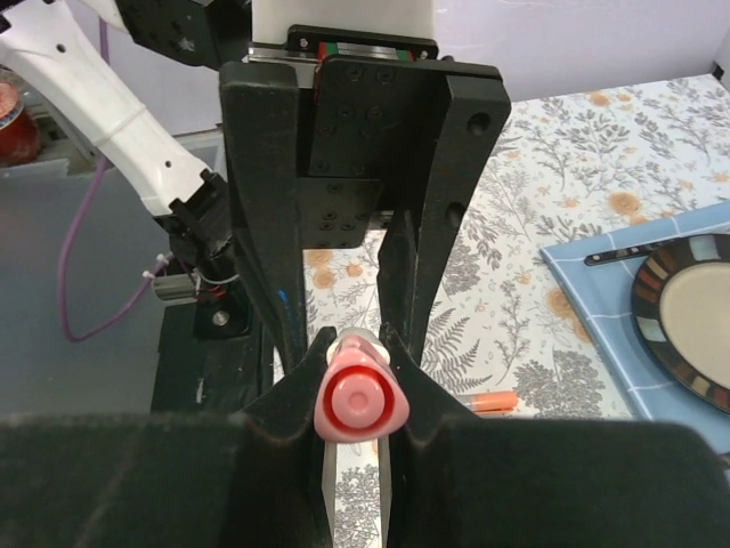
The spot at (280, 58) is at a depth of 137 mm.
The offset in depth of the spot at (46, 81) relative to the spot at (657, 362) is -87 mm.
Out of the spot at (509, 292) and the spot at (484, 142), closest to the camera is the spot at (484, 142).
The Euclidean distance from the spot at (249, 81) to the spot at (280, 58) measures 22 mm.
